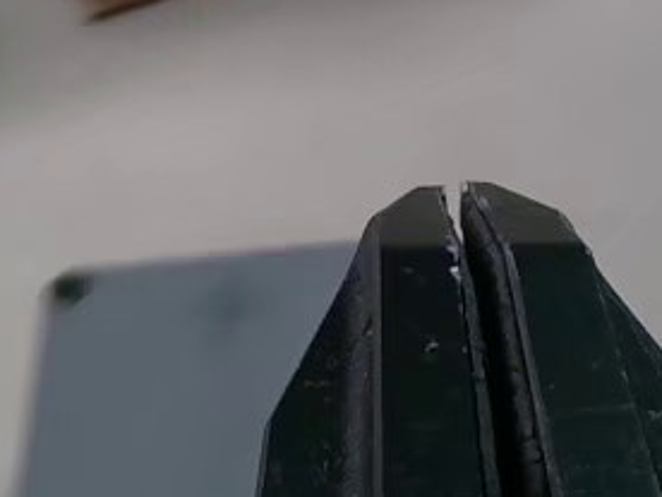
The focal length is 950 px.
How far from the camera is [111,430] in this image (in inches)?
6.20

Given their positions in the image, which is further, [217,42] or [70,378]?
[217,42]

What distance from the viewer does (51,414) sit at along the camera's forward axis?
0.160 metres

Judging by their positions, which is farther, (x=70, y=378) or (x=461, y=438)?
(x=70, y=378)

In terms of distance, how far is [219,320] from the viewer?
0.545 feet

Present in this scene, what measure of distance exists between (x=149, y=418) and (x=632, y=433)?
0.353ft

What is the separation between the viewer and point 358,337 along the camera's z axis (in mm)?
72

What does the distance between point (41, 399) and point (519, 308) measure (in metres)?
0.112

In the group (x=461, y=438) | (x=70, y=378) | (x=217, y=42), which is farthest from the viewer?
(x=217, y=42)

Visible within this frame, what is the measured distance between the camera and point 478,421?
0.214 feet

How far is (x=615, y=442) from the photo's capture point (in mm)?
62

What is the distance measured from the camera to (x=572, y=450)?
0.062 meters

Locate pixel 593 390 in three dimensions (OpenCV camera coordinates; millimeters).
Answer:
(18, 10, 65)

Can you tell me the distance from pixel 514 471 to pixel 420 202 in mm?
28

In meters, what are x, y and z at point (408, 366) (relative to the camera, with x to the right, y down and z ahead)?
(0.006, 0.008, 0.068)

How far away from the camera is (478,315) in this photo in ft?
0.242

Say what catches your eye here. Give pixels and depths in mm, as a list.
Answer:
- flat grey lid (157, 464): 153 mm
